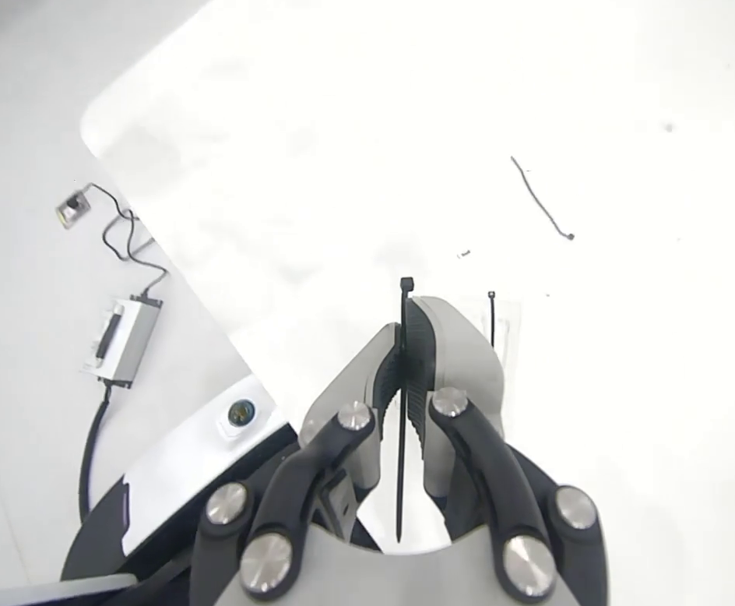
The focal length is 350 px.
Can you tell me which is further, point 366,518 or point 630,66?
point 630,66

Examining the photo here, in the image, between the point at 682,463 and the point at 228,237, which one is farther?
the point at 228,237

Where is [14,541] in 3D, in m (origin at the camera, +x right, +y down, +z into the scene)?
(-1.023, 0.704, 1.095)

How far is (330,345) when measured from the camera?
309mm

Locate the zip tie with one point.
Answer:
(402, 433)

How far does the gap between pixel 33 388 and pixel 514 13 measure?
163.9cm

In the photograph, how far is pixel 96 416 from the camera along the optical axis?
1145 mm

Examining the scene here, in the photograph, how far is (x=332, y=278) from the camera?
0.327 meters

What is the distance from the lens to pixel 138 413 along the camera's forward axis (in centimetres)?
112.0

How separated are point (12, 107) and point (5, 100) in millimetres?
73

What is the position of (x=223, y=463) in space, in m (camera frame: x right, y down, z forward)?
(-0.247, 0.283, 0.622)

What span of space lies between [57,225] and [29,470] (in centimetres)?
86.9

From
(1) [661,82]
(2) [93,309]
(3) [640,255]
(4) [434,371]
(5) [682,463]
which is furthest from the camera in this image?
(2) [93,309]

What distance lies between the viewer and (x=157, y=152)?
0.428m

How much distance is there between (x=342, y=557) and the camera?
5.9 cm

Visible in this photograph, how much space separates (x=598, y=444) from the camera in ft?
0.759

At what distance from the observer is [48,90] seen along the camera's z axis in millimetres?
1720

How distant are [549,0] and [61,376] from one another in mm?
1578
